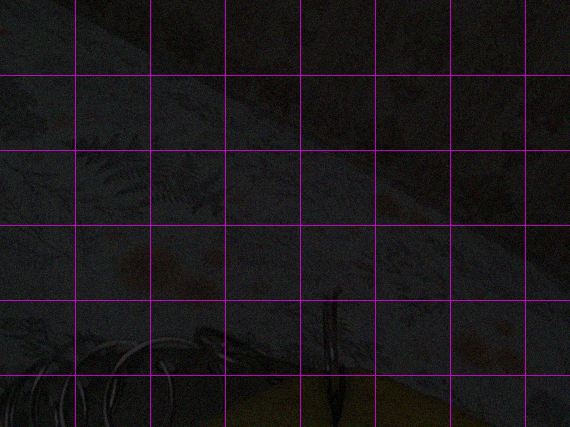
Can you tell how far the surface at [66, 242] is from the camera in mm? 400 mm.
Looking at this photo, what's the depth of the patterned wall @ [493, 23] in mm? 485 mm.
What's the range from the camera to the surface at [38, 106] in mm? 503 mm.
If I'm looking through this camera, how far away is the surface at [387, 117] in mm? 585 mm.
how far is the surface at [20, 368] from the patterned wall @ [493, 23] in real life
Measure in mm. 494 mm.
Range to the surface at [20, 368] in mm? 324 mm.
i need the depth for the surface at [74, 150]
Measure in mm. 474 mm.
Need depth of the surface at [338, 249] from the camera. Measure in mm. 481 mm.
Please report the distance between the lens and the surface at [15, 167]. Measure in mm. 439 mm.
